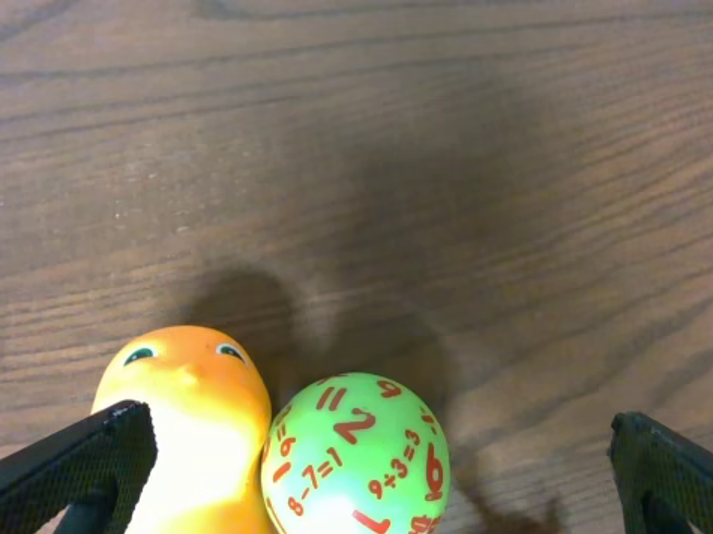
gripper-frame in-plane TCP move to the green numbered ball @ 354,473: left by 0.3 inches, then down by 1.7 inches
